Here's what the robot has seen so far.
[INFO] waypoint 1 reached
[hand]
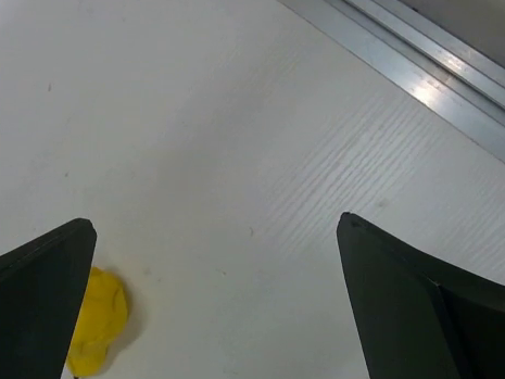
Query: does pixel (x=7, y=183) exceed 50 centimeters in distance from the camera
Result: no
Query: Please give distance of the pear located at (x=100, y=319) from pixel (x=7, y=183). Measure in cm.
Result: That's roughly 19.4 centimeters.
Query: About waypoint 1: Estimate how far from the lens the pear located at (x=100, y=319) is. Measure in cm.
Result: Maybe 30.4 centimeters.
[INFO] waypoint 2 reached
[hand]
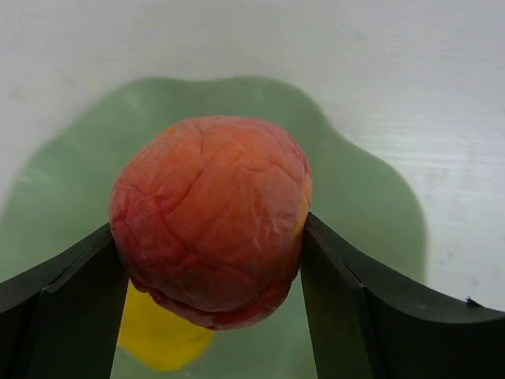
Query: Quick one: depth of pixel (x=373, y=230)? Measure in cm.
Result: The camera is 20.5 centimeters from pixel (x=373, y=230).
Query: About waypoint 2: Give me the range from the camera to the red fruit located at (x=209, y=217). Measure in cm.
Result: Approximately 11.0 centimeters.
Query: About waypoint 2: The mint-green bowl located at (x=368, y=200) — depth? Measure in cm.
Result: I'd estimate 20.3 centimeters.
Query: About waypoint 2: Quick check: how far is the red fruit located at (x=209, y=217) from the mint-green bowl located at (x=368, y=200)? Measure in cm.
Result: Around 11.4 centimeters.
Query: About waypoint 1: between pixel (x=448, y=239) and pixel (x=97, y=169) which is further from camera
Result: Pixel (x=97, y=169) is deeper.
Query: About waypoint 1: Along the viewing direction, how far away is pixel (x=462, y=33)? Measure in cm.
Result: 28.8 centimeters or so.
